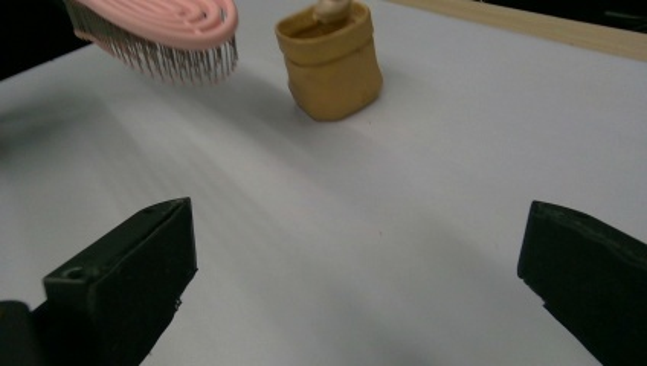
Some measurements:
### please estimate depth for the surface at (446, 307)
Around 0.180 metres.

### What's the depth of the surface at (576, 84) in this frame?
Around 0.281 metres.

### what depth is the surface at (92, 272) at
Around 0.056 metres.

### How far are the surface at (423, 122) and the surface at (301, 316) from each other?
Around 0.182 metres.

